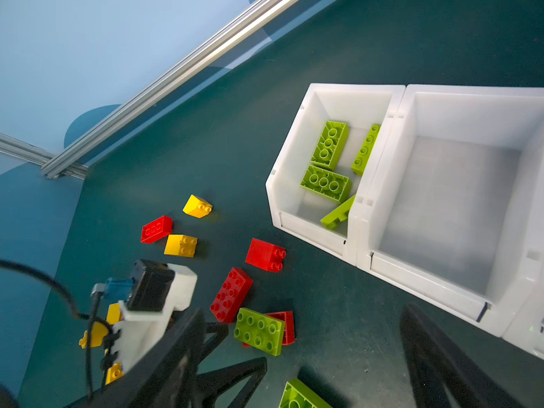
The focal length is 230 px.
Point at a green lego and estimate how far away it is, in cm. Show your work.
Pixel: (334, 136)
Edges: (321, 167), (339, 122)
Apparent size = sqrt((339 - 321)^2 + (167 - 122)^2) = 48 px
Real size: about 6.6 cm
Depth = focal length * real size / apparent size = 230 * 6.6 / 48 = 31.6 cm
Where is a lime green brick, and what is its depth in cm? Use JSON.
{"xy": [297, 395], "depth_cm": 24.4}
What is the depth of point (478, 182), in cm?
24.3
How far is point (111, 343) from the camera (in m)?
0.19
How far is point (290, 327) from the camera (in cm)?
27.6
